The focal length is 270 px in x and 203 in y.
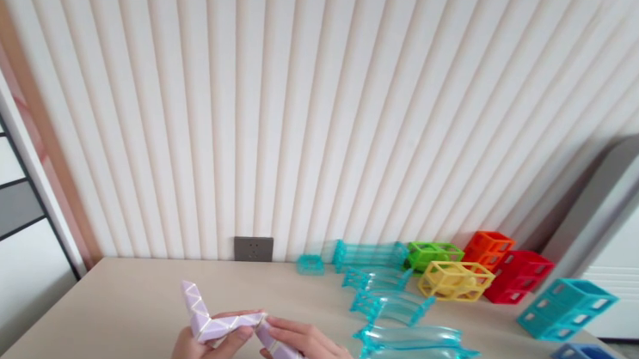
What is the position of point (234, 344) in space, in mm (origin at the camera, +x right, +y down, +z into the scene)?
(-87, 232, 245)

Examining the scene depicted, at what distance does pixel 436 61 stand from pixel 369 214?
346 millimetres

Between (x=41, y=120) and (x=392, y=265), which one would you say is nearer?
(x=41, y=120)

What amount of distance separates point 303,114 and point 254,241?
1.169 feet

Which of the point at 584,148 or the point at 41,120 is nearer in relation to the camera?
the point at 41,120

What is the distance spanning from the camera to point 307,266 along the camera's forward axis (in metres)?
0.570

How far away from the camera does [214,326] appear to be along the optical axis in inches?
9.58

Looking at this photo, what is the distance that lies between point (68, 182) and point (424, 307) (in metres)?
0.709

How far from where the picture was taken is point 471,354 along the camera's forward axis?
402 mm

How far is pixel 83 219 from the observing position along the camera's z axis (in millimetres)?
474

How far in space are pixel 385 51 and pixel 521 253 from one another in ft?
1.738

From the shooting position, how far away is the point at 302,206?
55.0 cm

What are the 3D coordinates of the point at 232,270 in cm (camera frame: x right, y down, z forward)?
(-18.8, 26.6, 53.6)

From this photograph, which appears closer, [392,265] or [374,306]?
[374,306]

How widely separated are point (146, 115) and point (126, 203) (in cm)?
24.1

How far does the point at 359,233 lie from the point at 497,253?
0.936ft

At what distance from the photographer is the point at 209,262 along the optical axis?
56.7cm

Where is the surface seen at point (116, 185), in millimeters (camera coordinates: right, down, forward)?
(-395, 11, 455)

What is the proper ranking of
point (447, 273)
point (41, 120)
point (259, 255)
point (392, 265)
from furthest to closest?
point (392, 265), point (259, 255), point (447, 273), point (41, 120)

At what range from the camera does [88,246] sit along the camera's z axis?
50.5cm

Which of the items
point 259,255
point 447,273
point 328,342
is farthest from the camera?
point 259,255

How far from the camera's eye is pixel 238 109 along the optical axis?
0.438m

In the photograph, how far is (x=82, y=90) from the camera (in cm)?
37.3
